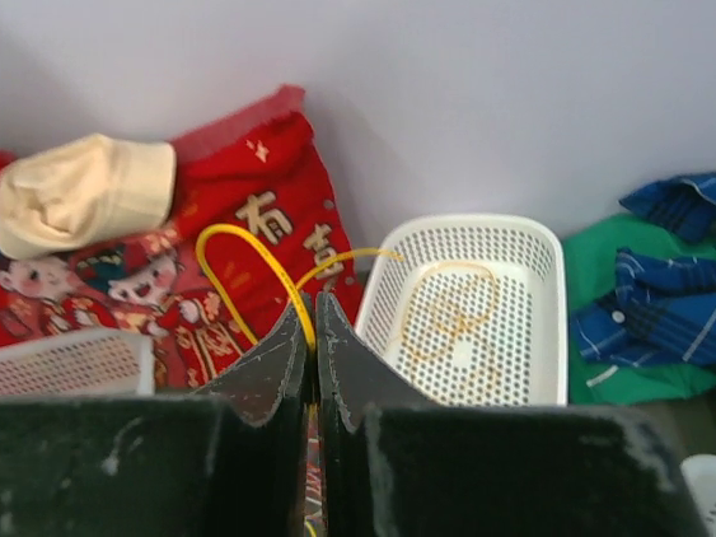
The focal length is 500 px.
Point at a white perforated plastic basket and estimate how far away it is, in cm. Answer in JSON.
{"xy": [467, 317], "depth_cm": 69.5}
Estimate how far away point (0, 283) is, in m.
0.674
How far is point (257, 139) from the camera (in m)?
0.575
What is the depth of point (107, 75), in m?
0.664
